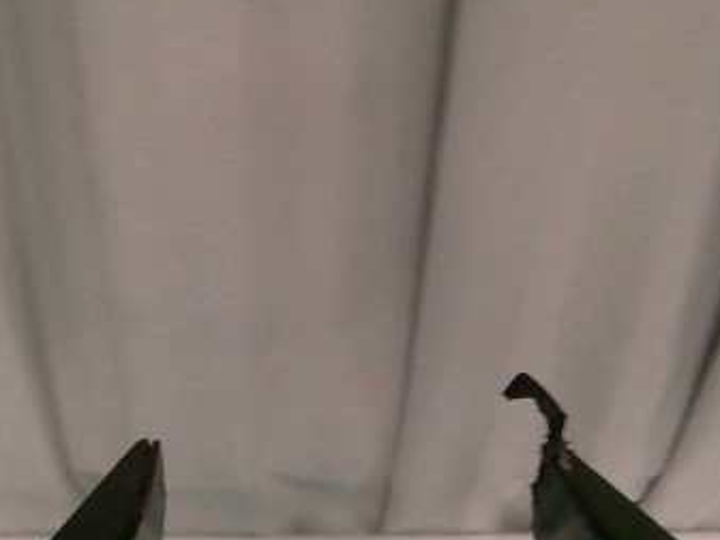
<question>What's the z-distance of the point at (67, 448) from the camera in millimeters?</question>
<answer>409 millimetres</answer>
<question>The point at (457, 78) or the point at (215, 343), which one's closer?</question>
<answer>The point at (457, 78)</answer>
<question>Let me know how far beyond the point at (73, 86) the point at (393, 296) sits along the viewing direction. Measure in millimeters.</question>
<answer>71 millimetres</answer>
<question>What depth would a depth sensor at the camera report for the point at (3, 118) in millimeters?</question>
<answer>300 millimetres</answer>
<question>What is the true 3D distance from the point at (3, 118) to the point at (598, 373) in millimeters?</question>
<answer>277 millimetres</answer>
